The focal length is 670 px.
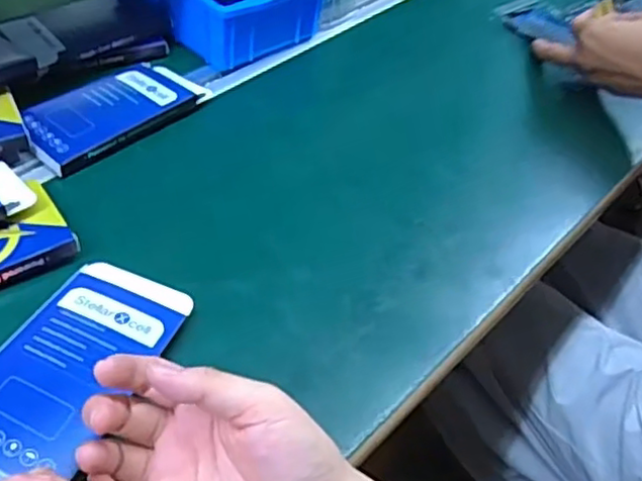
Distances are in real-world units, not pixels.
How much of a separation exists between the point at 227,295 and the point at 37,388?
0.438 ft

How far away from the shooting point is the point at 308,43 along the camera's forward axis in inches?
26.29

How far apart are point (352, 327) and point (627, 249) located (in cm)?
55.6

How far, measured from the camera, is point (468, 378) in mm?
863

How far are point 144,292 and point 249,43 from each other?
0.290 metres

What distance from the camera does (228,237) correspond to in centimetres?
47.0

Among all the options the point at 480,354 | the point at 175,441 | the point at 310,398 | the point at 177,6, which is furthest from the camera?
the point at 480,354

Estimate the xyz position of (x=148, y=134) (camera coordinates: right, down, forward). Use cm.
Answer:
(-13.9, -8.4, 52.9)

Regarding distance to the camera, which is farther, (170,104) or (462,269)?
(170,104)

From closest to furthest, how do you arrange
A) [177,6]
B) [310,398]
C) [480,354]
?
[310,398] < [177,6] < [480,354]

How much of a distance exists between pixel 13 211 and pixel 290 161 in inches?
8.38

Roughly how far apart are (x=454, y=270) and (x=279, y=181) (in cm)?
14.4

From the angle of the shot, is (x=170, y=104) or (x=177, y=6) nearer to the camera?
(x=170, y=104)

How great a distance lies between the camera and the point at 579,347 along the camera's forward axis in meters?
0.697

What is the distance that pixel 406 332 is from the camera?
17.13 inches

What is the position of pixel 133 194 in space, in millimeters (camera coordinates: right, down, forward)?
(-140, -34, 488)

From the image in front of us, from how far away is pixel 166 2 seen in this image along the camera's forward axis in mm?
623

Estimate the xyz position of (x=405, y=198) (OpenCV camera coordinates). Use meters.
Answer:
(0.061, -0.031, 0.518)

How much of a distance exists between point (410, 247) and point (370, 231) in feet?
0.099

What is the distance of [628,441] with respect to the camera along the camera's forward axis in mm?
648

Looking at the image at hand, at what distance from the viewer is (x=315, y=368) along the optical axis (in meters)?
0.401

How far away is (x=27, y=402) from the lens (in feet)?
1.098

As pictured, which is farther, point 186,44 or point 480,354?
point 480,354
